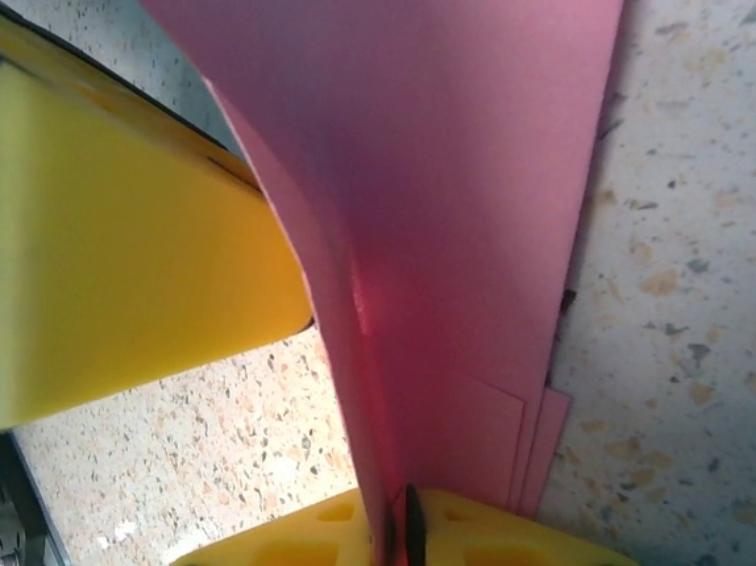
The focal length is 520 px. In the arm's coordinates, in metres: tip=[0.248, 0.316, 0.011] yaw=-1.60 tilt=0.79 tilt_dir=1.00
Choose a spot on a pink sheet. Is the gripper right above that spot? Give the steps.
Pink sheet: pixel (416, 132)
Spot straight below the gripper: (398, 512)
Offset right in the picture ≈ 0.004 m
Offset up in the picture ≈ 0.067 m
Picture right, in the arm's axes = (cos(yaw), sin(yaw)) = (cos(-1.60), sin(-1.60)) = (-0.029, -1.000)
Picture up, in the arm's axes = (-sin(yaw), cos(yaw)) = (1.000, -0.029)
Move = offset right × picture right + offset up × picture up = 0.004 × (-0.029, -1.000) + 0.067 × (1.000, -0.029) = (0.067, -0.006) m
Target = tip + move = (0.248, 0.316) + (0.067, -0.006) = (0.315, 0.310) m
Length of the move = √(0.067² + (-0.006)²) = 0.067 m
Lined up (within 0.02 m)? 0.067 ≥ 0.02, so no
